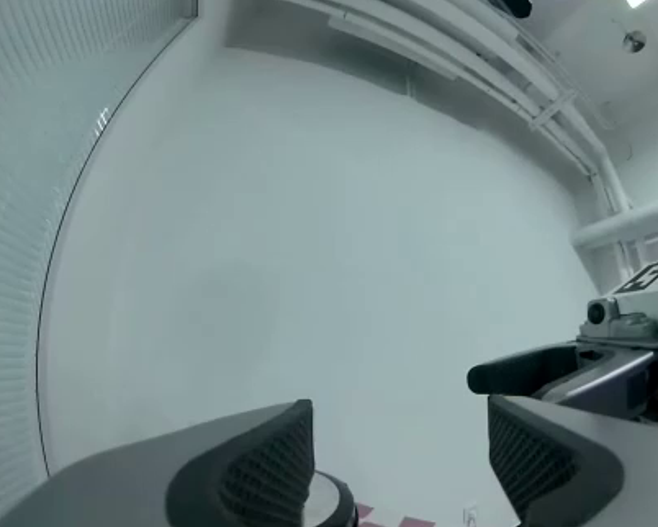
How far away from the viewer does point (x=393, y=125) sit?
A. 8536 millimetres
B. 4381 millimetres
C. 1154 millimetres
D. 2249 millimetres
C
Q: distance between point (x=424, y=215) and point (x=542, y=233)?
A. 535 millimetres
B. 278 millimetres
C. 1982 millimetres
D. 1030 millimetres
D
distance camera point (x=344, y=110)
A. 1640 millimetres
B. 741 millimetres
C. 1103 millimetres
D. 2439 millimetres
C
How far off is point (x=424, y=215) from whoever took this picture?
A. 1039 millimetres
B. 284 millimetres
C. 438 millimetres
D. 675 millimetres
A
